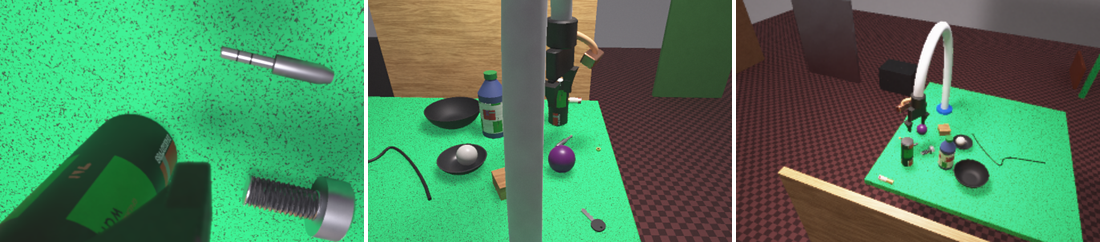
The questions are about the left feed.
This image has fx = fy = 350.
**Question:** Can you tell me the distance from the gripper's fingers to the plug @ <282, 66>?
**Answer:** 108 millimeters

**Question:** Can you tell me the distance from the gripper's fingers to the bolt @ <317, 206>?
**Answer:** 116 millimeters

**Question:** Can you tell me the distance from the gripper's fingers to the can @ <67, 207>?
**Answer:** 93 millimeters

